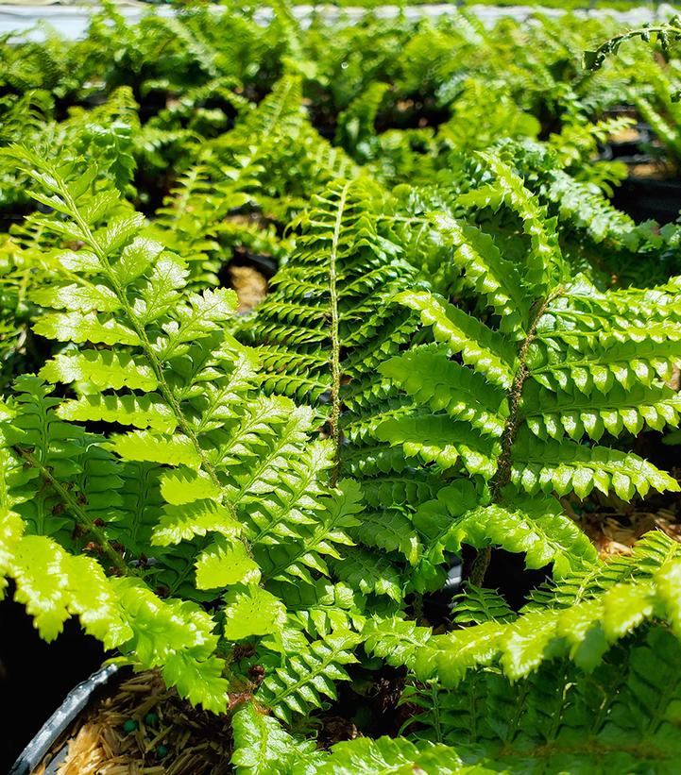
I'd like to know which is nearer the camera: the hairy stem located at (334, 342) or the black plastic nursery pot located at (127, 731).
black plastic nursery pot
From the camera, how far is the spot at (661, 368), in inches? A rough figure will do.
21
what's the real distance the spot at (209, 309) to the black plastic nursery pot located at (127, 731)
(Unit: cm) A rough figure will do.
22
